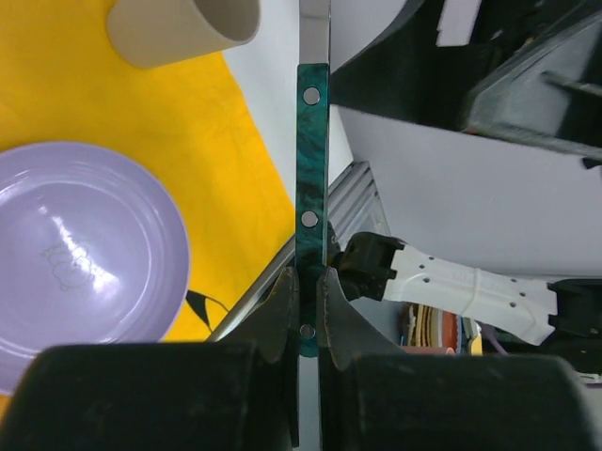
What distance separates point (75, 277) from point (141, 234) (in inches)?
2.72

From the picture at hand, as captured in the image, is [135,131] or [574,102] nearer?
[574,102]

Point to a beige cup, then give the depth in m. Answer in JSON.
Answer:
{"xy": [183, 28], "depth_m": 0.288}

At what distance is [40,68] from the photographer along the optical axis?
0.295 metres

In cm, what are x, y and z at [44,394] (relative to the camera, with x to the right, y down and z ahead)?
(-2.3, 1.5, 3.1)

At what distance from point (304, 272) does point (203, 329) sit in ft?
1.082

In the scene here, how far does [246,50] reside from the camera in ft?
1.622

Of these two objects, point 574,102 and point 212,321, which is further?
point 212,321

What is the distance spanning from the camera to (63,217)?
0.990 ft

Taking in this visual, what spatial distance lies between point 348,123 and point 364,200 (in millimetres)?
160

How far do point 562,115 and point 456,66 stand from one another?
0.086 m

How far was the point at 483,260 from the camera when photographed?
84.4 cm

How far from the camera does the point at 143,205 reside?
1.156 ft

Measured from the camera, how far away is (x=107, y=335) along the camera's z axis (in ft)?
1.074

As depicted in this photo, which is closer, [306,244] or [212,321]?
[306,244]

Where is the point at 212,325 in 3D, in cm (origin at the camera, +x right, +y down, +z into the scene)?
(-11.0, 11.7, 43.1)

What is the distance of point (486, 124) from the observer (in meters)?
0.134

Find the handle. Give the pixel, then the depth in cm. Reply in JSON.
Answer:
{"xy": [311, 169], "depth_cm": 12.6}

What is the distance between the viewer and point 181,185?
401 millimetres
